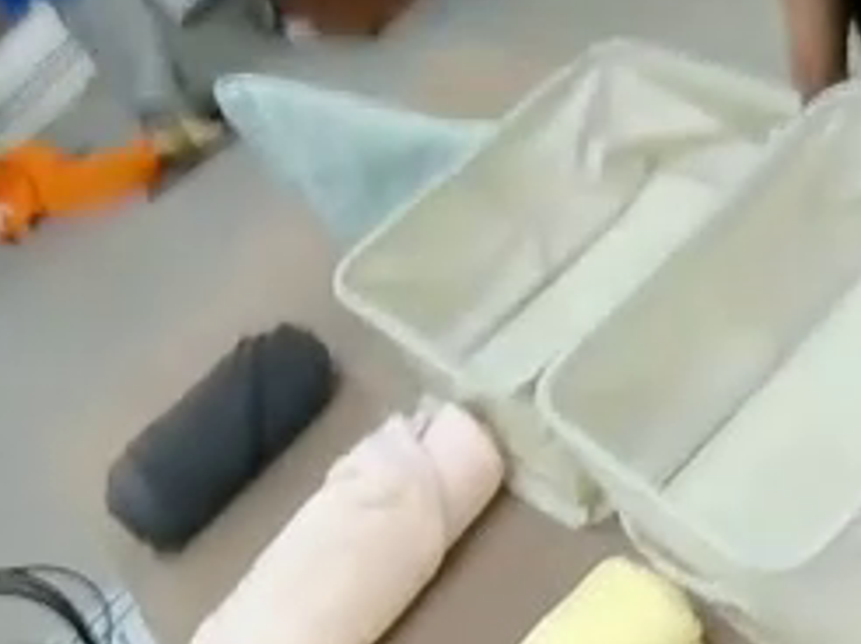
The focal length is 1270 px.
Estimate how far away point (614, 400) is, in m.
0.730
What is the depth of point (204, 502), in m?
0.965
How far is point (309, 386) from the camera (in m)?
0.984
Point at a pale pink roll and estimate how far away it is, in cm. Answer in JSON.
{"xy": [397, 502], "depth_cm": 78.6}
